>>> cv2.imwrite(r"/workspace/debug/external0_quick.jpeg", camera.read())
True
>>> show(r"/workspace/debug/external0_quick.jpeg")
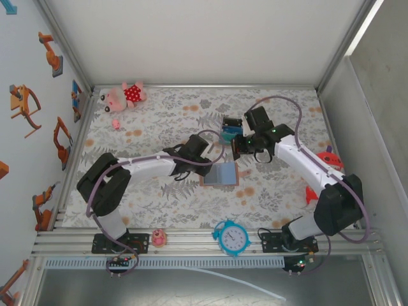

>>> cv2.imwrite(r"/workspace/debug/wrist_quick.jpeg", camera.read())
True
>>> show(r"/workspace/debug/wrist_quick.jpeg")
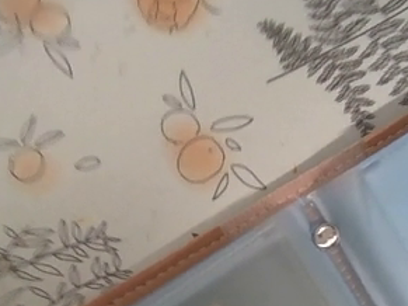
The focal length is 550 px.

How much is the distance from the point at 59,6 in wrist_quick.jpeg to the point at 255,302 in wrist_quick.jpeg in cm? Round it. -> 9 cm
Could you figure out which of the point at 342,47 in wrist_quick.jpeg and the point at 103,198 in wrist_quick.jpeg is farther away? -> the point at 342,47 in wrist_quick.jpeg
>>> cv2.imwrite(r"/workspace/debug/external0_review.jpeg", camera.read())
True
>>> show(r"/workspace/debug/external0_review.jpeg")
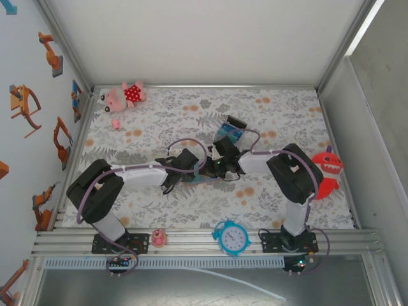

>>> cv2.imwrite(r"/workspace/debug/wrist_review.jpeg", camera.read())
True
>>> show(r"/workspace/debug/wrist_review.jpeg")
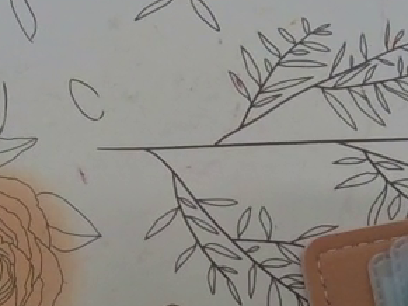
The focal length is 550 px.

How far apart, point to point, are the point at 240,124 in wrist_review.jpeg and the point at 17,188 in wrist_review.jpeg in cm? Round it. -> 5 cm
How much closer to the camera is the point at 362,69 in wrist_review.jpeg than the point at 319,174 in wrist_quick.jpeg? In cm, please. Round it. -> 3 cm
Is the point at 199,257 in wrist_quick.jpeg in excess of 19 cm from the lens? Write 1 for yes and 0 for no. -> 0
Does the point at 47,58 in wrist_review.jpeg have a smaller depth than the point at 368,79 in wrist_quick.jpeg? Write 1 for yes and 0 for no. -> 1
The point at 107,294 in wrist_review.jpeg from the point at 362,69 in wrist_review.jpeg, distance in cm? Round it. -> 7 cm
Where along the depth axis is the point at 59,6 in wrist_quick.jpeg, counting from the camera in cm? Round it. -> 14 cm
